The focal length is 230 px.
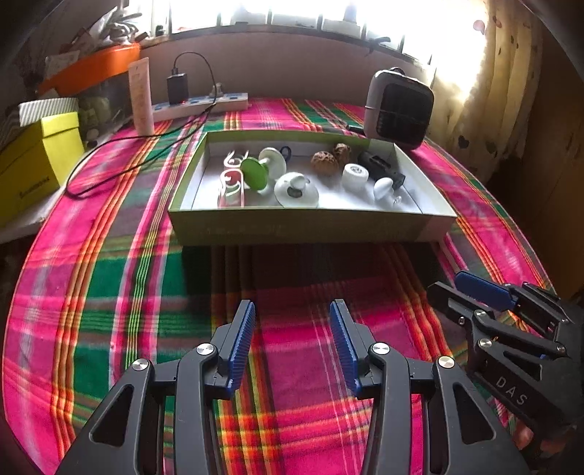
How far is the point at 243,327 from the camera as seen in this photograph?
0.094 m

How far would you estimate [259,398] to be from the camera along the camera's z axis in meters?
0.102

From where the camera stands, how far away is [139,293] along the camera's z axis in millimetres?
131

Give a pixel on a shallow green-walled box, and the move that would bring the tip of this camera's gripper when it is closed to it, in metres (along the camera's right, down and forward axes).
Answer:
(306, 228), offset (0.010, -0.049, 0.026)

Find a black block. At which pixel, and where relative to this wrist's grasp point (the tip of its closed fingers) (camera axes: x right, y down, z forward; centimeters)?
[380, 166], offset (10.1, -12.8, 10.1)

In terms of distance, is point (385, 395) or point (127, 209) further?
point (127, 209)

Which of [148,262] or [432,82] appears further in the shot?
[432,82]

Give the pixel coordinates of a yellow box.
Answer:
(33, 160)

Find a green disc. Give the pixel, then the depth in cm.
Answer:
(254, 174), 19.3 cm

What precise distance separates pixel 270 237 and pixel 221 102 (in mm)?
371

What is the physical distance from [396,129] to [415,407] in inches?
14.62

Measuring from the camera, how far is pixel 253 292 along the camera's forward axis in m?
0.145

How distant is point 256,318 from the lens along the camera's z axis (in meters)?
0.133

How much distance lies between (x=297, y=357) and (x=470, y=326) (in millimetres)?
102

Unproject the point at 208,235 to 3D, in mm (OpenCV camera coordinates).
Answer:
(-58, -9, 150)

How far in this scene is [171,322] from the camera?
0.404ft

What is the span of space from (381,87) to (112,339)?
0.430 metres

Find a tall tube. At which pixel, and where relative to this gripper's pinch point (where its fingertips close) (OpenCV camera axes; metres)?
(142,97), offset (-0.243, -0.279, 0.111)

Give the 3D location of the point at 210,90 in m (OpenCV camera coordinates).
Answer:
(-0.225, -0.435, 0.477)

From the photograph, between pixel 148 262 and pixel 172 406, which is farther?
pixel 148 262

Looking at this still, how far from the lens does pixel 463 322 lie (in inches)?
3.91

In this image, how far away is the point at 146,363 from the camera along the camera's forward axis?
6.2cm

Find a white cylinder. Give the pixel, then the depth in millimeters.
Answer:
[354, 175], 215 millimeters
